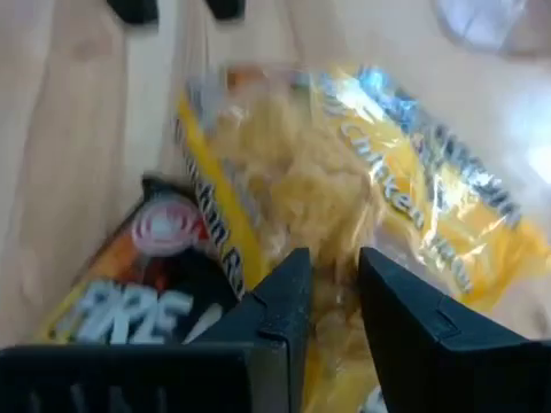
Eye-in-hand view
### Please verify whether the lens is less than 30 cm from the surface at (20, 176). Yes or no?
yes

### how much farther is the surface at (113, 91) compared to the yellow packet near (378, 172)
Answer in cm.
8.2 cm

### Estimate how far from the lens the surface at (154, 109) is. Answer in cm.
19.5 cm

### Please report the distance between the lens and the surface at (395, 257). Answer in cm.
10.5 cm

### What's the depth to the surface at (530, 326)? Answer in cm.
14.9 cm

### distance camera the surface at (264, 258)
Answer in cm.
10.4 cm

